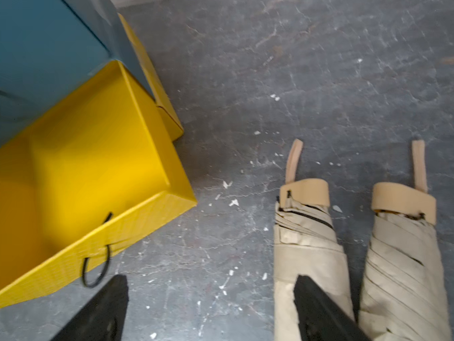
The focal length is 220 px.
Is the yellow drawer near (72, 171) at a distance of less than 10 cm from the tips of the gripper fingers? Reply YES or NO.
Answer: NO.
